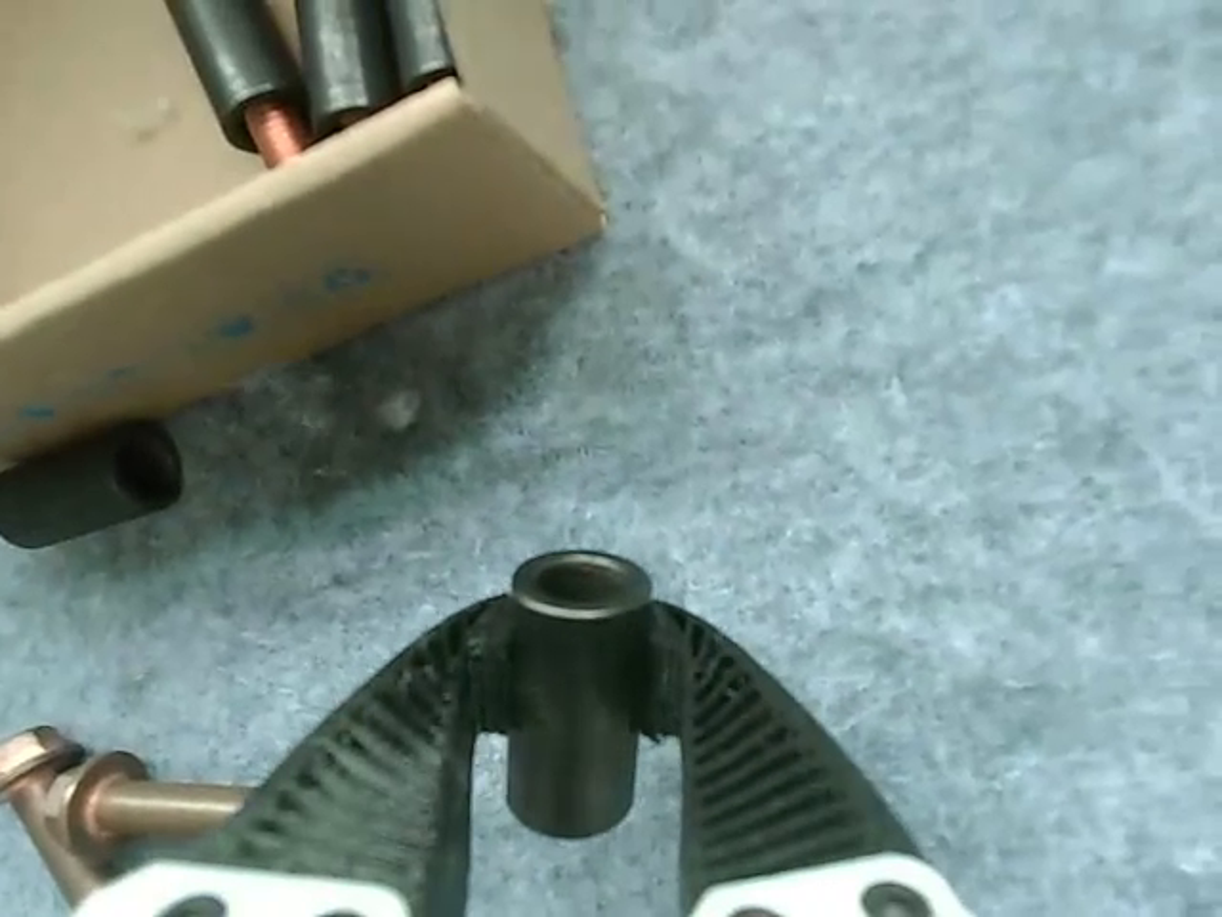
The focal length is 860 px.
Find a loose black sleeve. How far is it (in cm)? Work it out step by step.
Pixel: (86, 484)
Endpoints: (72, 442), (101, 529)
Apparent size = √((101 - 72)² + (529 - 442)²) = 92 px
Physical size ≈ 1.8 cm
Distance = focal length × physical size / apparent size = 860 × 1.8 / 92 = 16.8 cm
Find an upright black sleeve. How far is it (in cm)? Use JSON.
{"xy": [571, 749], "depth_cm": 11.1}
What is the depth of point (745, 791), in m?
0.087
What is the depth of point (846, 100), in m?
0.140
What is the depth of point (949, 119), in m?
0.135
